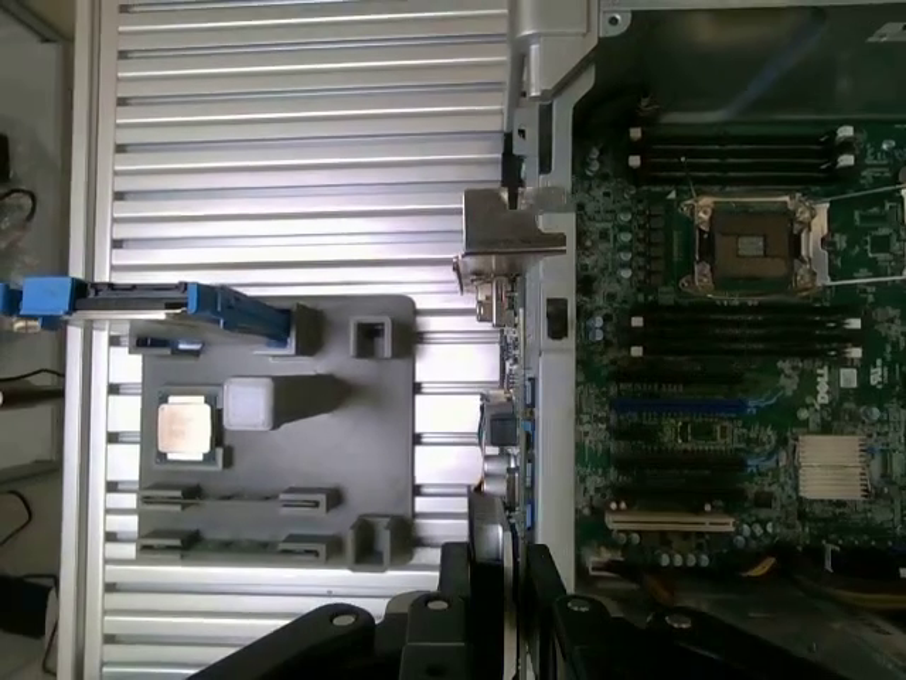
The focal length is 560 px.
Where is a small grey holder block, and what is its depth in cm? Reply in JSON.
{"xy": [378, 541], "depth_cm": 40.5}
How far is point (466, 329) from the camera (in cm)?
43.8
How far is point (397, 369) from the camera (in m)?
0.434
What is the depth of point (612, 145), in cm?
40.8
